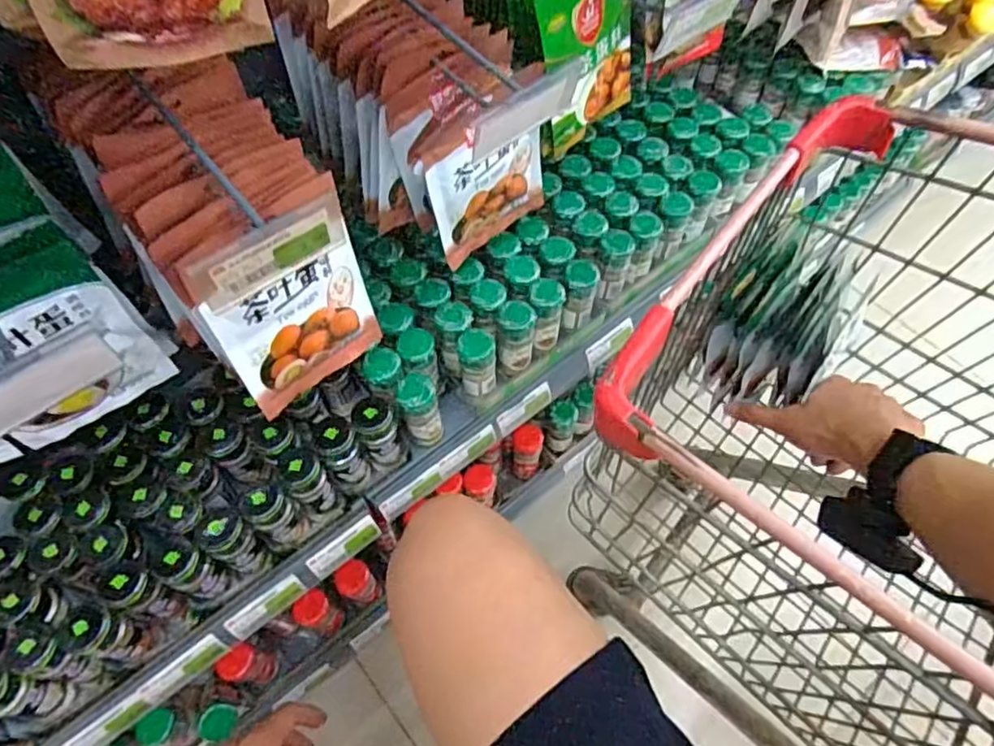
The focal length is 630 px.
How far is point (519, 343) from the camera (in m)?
0.686
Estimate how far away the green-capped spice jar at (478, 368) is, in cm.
69.0
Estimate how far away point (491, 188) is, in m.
0.580
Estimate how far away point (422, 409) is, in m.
0.659
